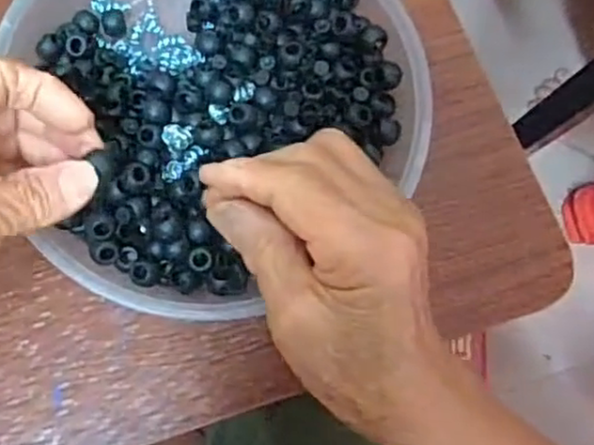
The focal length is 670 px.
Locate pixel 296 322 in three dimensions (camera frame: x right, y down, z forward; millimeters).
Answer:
(-1, 35, 243)

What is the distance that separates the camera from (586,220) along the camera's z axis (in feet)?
3.117

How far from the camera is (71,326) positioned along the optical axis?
35.6 cm

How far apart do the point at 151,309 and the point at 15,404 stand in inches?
3.82

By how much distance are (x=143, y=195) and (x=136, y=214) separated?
0.012 metres

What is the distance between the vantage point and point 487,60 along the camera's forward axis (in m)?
1.102

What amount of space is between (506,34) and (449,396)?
3.079 ft

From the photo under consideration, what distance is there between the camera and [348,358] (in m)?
0.243

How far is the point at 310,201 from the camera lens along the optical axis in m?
0.238

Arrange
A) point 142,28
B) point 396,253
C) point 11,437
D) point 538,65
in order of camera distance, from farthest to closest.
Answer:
1. point 538,65
2. point 142,28
3. point 11,437
4. point 396,253

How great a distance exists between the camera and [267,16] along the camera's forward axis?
14.14 inches

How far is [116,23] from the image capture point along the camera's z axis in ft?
1.229

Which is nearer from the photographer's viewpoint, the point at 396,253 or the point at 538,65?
the point at 396,253

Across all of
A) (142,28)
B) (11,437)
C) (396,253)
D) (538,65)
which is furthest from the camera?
(538,65)

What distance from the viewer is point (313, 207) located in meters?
0.237

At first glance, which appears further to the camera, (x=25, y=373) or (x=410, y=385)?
(x=25, y=373)

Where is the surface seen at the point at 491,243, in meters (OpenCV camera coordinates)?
(0.103, 0.010, 0.390)

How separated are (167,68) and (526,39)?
0.839 m

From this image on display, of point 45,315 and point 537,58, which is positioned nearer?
point 45,315

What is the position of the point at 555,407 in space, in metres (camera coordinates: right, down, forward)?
(0.325, 0.235, 0.951)

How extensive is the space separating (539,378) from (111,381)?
732 millimetres

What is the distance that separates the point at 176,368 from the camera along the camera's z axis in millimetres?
365

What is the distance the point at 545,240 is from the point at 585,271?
2.067ft
